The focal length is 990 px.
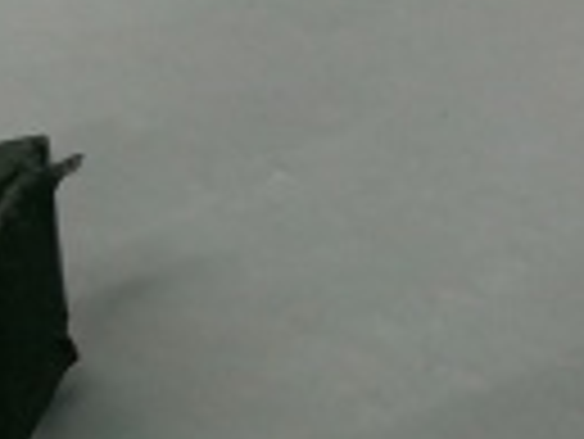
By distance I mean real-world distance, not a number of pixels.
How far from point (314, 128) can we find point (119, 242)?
0.085 ft

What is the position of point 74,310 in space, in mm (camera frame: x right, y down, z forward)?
(-24, 10, 112)

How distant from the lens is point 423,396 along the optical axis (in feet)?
0.34

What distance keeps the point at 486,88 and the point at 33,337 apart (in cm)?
6.1

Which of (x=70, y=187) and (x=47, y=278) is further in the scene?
(x=70, y=187)

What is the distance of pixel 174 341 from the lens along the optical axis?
109mm

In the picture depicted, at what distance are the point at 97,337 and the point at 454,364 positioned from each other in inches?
1.52

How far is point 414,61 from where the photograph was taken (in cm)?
11.9

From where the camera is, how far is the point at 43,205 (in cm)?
8.6

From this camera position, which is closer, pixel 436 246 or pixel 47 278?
pixel 47 278

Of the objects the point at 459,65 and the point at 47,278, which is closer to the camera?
the point at 47,278

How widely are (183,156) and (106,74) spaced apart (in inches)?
0.61

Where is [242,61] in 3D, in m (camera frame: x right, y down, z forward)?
(-0.006, -0.020, 0.121)

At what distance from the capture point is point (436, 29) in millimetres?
120

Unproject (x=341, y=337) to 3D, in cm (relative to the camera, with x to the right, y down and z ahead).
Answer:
(0.6, 1.2, 10.7)

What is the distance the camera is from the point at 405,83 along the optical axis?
118 mm

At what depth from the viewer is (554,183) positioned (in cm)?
11.2

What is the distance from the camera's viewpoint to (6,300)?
0.08 meters

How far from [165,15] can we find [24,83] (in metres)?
0.02

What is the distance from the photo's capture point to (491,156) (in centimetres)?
11.4

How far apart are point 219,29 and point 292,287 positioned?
35mm
